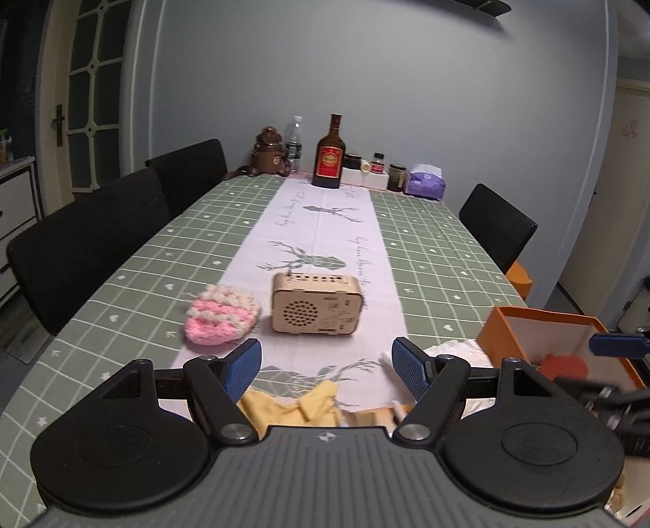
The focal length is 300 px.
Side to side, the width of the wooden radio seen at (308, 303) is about 7.7 centimetres.
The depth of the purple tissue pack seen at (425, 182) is 105.2 centimetres.
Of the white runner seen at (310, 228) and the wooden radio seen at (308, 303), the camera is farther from the white runner.
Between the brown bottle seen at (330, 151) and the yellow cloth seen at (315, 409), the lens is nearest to the yellow cloth.
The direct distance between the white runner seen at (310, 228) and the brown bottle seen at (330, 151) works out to 38.2 centimetres.
